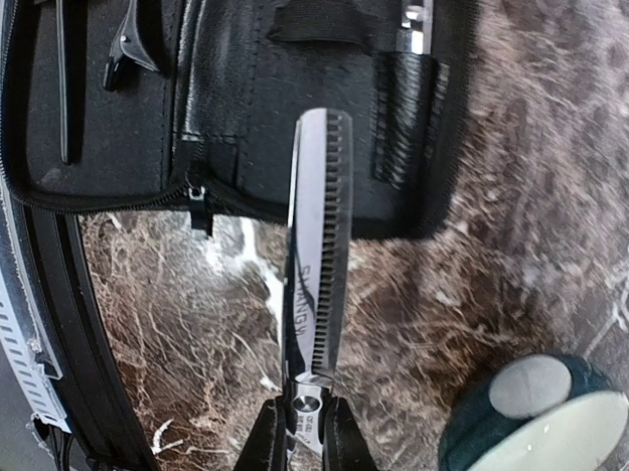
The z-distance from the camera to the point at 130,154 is 13.4 centimetres.
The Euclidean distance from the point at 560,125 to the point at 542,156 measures 1.9 centimetres.
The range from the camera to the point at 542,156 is 14.0 centimetres.
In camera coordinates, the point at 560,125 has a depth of 13.5 centimetres.
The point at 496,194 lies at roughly 14.7 centimetres from the camera.
